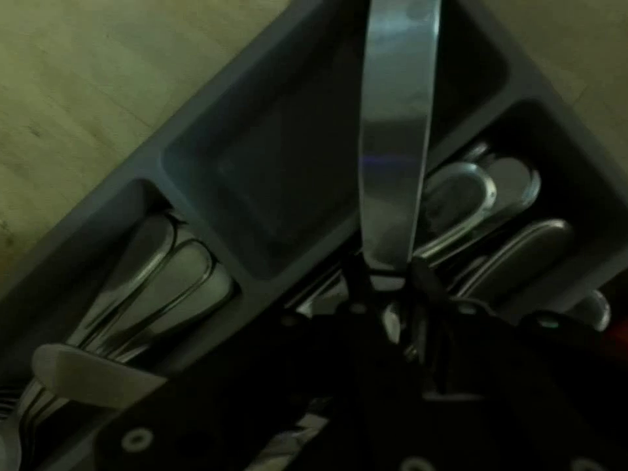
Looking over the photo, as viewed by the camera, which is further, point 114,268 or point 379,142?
point 114,268

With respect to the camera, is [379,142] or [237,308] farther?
[237,308]

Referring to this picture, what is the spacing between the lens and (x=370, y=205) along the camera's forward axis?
14.4 centimetres

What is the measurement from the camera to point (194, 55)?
8.29 inches

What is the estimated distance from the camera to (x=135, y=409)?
88 mm

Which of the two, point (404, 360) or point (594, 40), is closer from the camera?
point (404, 360)

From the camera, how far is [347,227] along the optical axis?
0.556 feet

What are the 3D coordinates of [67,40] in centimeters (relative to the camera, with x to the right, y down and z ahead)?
(-11.2, -8.9, 21.5)

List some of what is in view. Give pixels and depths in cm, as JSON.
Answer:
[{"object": "grey utensil holder", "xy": [255, 297], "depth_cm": 17.4}, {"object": "silver knife", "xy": [398, 131], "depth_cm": 13.0}]

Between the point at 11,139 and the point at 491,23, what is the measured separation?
0.211 m

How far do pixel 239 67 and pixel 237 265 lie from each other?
6.9 centimetres

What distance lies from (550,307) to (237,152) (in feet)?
0.450

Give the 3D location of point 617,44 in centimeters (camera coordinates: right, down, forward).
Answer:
(12.1, -7.6, 19.7)

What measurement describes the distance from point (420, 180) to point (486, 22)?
0.201 ft

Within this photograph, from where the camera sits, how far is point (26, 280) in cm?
18.2

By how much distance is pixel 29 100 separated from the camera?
0.717 ft

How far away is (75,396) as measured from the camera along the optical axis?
0.172 metres

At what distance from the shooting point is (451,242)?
0.582ft
